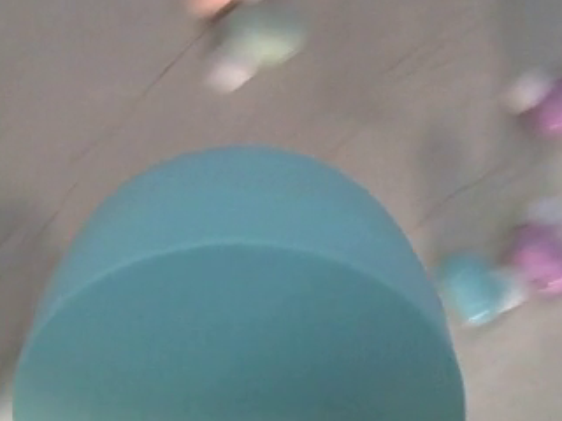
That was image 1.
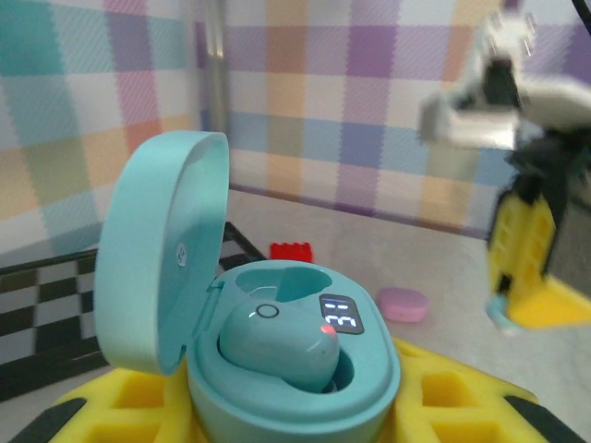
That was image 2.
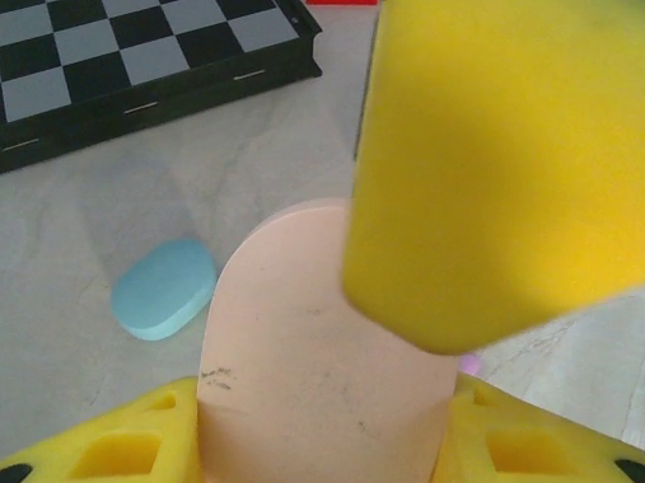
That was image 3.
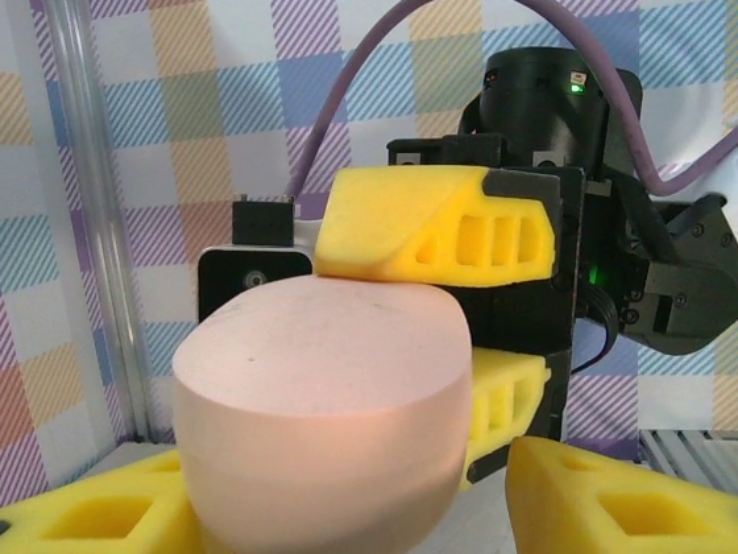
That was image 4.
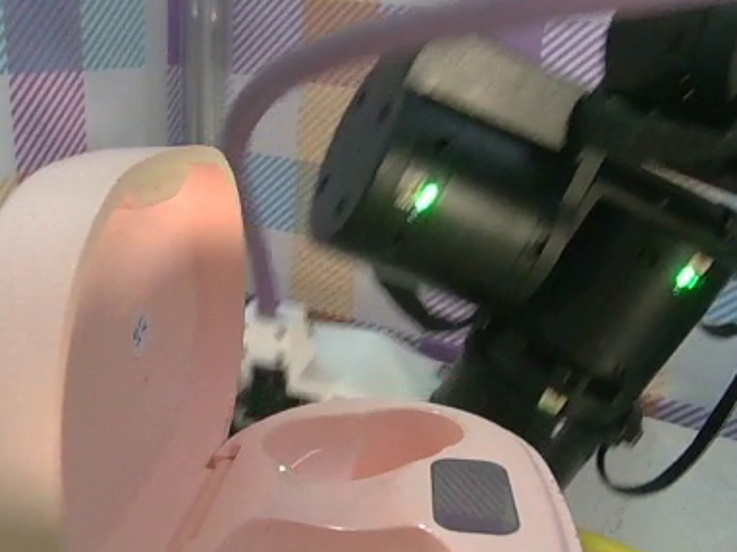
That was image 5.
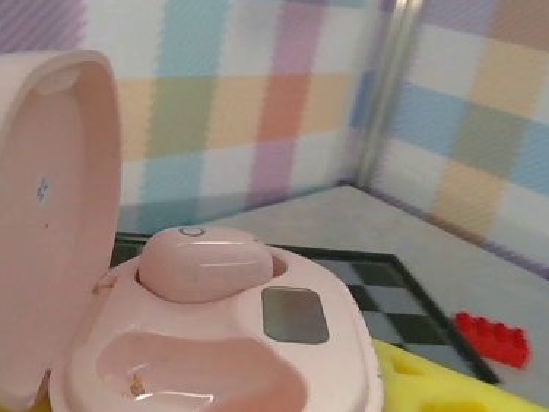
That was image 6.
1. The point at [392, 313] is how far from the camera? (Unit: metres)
About 0.496 metres.
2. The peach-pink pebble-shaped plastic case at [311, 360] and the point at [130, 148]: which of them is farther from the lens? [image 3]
The point at [130, 148].
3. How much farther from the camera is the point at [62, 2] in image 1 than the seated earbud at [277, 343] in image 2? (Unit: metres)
0.126 metres.
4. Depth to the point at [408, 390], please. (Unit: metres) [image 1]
About 0.059 metres.
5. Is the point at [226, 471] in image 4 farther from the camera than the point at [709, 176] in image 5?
No.
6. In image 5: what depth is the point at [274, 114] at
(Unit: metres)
About 0.877 metres.
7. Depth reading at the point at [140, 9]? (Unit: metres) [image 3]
About 0.365 metres.
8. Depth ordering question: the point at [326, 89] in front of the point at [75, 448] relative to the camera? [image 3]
No.
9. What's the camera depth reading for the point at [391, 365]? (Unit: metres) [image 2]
About 0.064 metres.
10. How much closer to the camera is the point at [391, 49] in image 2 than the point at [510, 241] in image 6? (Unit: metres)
0.170 metres.
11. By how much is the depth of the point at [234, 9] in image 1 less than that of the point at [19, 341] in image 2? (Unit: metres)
0.144 metres.
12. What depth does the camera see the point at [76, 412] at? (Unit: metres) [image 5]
About 0.057 metres.
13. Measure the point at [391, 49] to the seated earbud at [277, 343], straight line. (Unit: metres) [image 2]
About 0.711 metres.
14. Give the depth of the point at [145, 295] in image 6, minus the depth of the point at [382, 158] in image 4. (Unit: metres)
-0.593 metres.
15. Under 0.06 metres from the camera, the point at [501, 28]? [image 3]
Yes.
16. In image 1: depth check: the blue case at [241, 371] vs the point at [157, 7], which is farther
The point at [157, 7].
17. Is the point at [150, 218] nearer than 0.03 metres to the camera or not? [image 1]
No.
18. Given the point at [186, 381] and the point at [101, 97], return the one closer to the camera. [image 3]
The point at [186, 381].
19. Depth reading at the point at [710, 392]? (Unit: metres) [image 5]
About 0.745 metres.
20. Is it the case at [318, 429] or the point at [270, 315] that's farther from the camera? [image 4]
The point at [270, 315].
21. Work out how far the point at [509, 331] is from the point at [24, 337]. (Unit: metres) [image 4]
About 0.681 metres.
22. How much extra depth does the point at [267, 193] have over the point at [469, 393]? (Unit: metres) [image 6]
About 0.716 metres.
